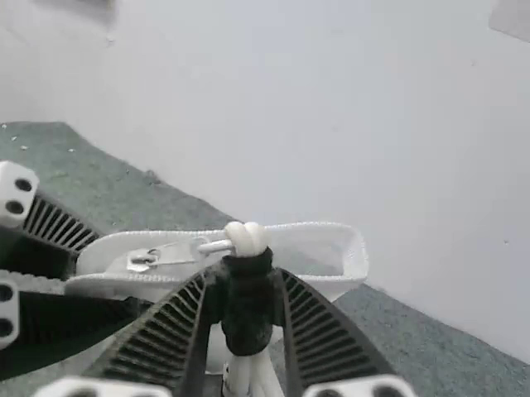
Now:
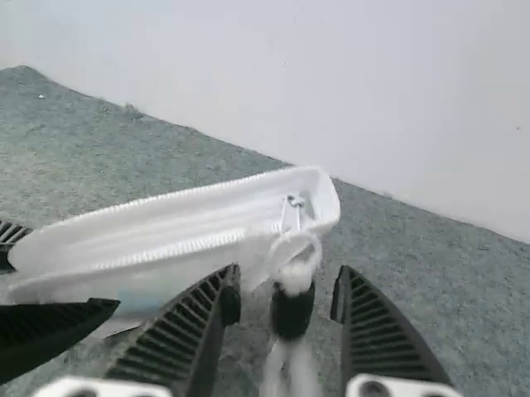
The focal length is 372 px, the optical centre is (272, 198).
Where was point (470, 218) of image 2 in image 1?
[461, 326]
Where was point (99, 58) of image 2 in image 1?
[134, 127]
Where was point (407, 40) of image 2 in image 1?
[410, 150]
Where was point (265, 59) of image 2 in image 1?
[284, 149]
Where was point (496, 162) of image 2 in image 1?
[487, 271]
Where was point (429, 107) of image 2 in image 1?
[427, 211]
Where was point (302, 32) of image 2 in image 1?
[320, 132]
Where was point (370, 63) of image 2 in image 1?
[377, 165]
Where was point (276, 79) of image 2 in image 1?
[290, 168]
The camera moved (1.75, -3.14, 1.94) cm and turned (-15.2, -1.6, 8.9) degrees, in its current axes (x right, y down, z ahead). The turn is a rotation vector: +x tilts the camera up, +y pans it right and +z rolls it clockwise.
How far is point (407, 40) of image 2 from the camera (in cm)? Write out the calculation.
Match in image 1: (410, 150)
Lens distortion: small
Corrected for the turn = (410, 150) rotated by (15.2, 1.6, -8.9) degrees = (416, 18)
Shift in y = 18 − 40 = -22 px
Pixels from centre = 18 − 198 = -180 px
Depth = (focal length × move down − pixels from centre × move ahead) / shift = (372 × (-3.14) − (-180) × 1.94) / (-22) = (-1168.08 − (-349.2)) / (-22) = -818.88 / (-22) = 37.2 cm
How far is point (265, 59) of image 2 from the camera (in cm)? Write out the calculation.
Match in image 1: (284, 149)
Lens distortion: small
Corrected for the turn = (284, 149) rotated by (15.2, 1.6, -8.9) degrees = (279, 40)
Shift in y = 40 − 59 = -19 px
Pixels from centre = 40 − 198 = -158 px
Depth = (focal length × move down − pixels from centre × move ahead) / shift = (372 × (-3.14) − (-158) × 1.94) / (-19) = (-1168.08 − (-306.52)) / (-19) = -861.56 / (-19) = 45.3 cm
